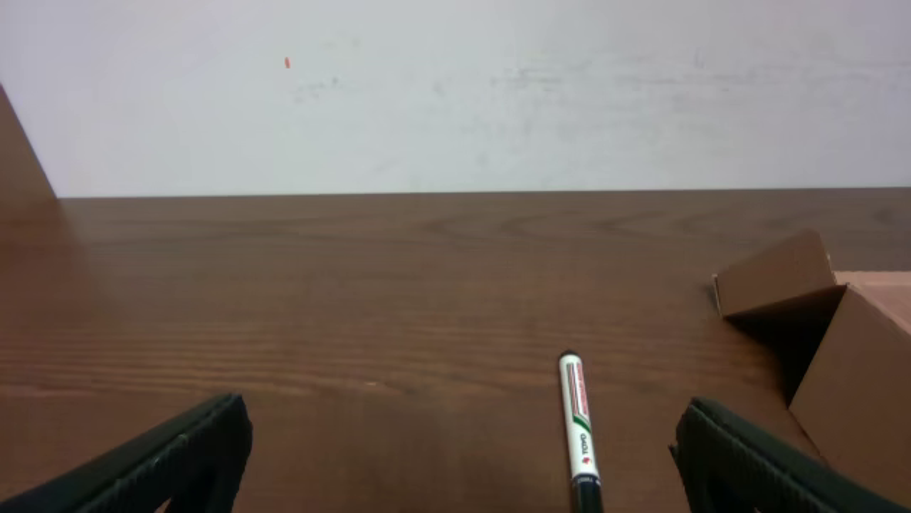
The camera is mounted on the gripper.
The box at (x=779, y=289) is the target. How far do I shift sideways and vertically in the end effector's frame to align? right by 21.6 centimeters and down by 8.3 centimeters
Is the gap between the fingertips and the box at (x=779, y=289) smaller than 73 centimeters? yes
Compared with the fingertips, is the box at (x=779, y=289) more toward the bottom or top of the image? top
